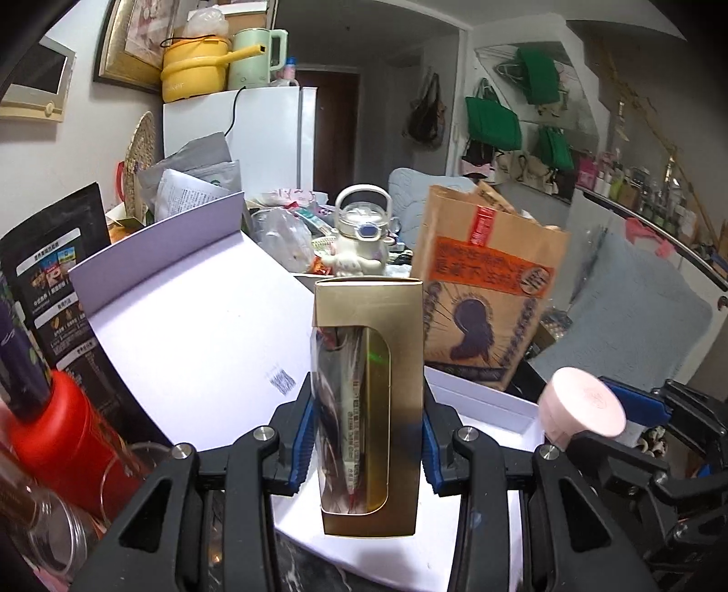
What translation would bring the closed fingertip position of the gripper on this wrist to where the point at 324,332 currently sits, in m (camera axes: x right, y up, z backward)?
(-0.013, 0.027, 0.039)

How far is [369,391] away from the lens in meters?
0.087

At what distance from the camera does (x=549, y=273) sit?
240mm

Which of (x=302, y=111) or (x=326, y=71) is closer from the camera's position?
(x=302, y=111)

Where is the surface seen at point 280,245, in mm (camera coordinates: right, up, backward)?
(-121, 91, -390)

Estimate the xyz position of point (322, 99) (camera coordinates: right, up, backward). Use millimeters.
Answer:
(-524, 2719, -2880)

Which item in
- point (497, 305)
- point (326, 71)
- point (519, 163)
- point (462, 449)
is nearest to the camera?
point (462, 449)

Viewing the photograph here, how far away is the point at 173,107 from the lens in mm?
540

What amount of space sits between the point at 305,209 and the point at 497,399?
64.4cm

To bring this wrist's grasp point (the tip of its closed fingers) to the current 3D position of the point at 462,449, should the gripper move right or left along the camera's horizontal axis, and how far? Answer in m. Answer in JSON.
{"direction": "right", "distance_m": 0.030}

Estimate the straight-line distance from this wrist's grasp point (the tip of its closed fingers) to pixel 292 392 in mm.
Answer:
134

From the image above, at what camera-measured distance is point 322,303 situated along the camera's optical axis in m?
0.090

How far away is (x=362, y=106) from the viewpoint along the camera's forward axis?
2.958m

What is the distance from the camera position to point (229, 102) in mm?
605

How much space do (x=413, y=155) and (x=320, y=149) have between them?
168.4cm

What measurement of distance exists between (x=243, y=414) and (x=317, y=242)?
48.8 cm

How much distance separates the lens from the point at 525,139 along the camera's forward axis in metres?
1.678

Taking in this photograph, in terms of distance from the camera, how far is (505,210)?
246mm

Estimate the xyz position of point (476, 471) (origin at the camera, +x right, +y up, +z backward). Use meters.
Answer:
(0.030, -0.043, -0.061)

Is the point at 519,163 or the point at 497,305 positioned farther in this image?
the point at 519,163

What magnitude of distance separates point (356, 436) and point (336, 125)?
3.943m

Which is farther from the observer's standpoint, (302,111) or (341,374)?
(302,111)

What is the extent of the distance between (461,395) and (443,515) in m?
0.139

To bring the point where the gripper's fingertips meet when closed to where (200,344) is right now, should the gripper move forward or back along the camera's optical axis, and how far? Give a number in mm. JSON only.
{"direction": "forward", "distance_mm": 89}

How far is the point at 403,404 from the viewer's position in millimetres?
86

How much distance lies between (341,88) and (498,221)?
3.861 m

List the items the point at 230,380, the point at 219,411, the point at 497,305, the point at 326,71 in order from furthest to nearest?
the point at 326,71, the point at 497,305, the point at 230,380, the point at 219,411
